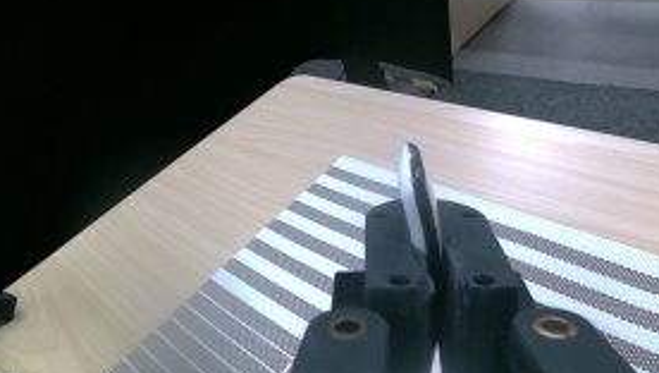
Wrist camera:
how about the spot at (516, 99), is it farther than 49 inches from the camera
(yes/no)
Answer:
Yes.
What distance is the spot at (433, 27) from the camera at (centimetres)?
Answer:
About 138.7 centimetres.
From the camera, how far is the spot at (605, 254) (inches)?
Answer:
About 11.2 inches.
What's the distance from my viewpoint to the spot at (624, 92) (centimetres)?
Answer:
About 141.3 centimetres.
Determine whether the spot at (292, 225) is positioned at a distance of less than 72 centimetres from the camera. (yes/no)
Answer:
Yes.
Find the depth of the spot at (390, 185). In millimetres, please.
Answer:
About 396 millimetres.
